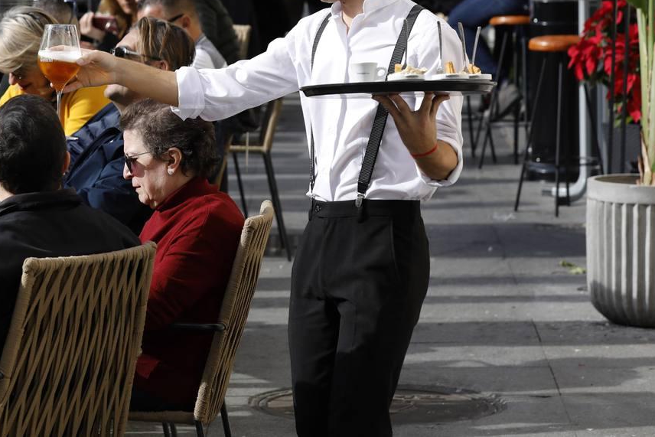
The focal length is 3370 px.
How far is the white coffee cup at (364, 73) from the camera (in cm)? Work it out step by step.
Edges: (348, 72), (386, 71)
Real size ≈ 8.1 cm
Size in the image = √((386 − 348)² + (72 − 71)²) = 38 px
Distance from the camera = focal length × real size / size in the image = 3370 × 8.1 / 38 = 718.3 cm
